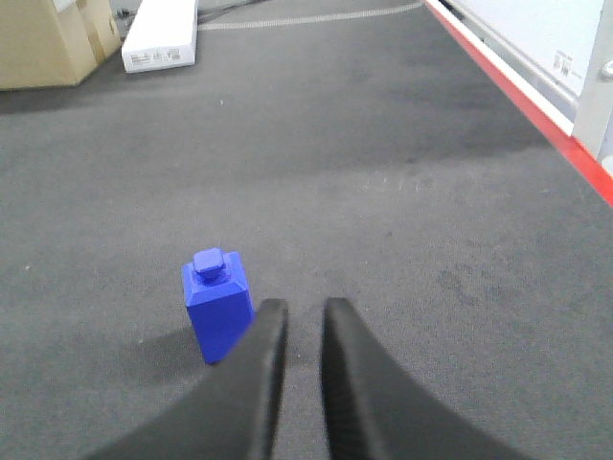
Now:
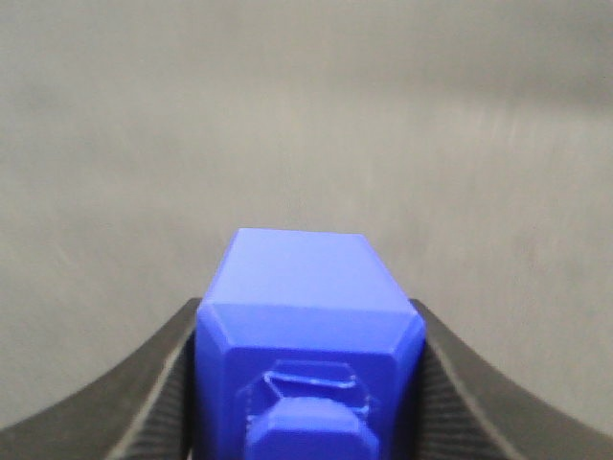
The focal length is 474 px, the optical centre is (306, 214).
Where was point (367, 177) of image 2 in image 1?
[285, 249]
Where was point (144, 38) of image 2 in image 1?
[51, 168]
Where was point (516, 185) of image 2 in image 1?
[428, 227]
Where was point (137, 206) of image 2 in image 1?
[44, 328]
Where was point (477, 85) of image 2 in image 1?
[376, 151]
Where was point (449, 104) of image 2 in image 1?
[354, 171]
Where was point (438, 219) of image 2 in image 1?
[360, 274]
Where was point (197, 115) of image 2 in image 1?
[108, 226]
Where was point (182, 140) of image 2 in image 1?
[92, 252]
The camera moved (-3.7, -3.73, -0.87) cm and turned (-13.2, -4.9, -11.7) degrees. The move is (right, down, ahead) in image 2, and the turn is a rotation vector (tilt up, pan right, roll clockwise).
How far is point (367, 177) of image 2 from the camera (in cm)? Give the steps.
Match in image 1: (285, 249)
Lens distortion: small
With the camera's turn undone = (285, 249) rotated by (13.2, 4.9, 11.7) degrees = (330, 139)
Parallax in y = 139 - 177 = -38 px
Pixels from centre = 139 - 214 = -75 px
Depth = (focal length * move down - pixels from centre * move ahead) / parallax = (474 * (-3.73) - (-75) * (-0.87)) / (-38) = (-1768.02 - 65.25) / (-38) = -1833.27 / (-38) = 48.2 cm
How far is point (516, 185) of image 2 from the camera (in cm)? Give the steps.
Match in image 1: (428, 227)
Lens distortion: small
With the camera's turn undone = (428, 227) rotated by (13.2, 4.9, 11.7) degrees = (480, 146)
Parallax in y = 146 - 185 = -39 px
Pixels from centre = 146 - 214 = -68 px
Depth = (focal length * move down - pixels from centre * move ahead) / parallax = (474 * (-3.73) - (-68) * (-0.87)) / (-39) = (-1768.02 - 59.16) / (-39) = -1827.18 / (-39) = 46.9 cm
